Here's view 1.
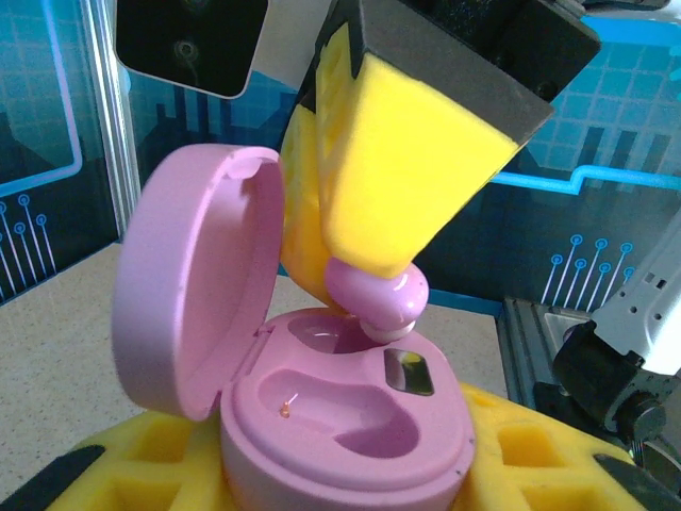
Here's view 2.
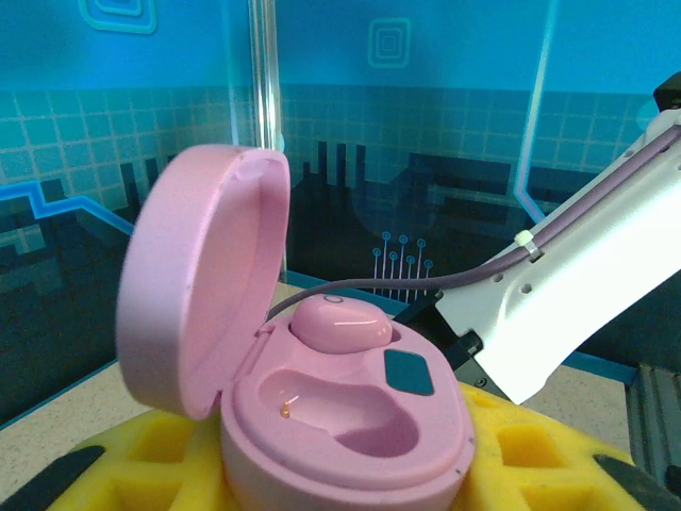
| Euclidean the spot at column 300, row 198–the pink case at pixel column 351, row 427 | 0.851 metres |
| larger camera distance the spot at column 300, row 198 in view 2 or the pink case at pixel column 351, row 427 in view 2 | the spot at column 300, row 198 in view 2 |
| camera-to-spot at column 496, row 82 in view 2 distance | 0.631 metres |
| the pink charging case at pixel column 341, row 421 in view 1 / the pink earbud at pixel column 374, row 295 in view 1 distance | 0.023 metres |
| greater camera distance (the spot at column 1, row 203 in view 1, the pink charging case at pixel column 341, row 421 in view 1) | the spot at column 1, row 203 in view 1 |
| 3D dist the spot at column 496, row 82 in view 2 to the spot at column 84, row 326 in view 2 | 0.733 metres |
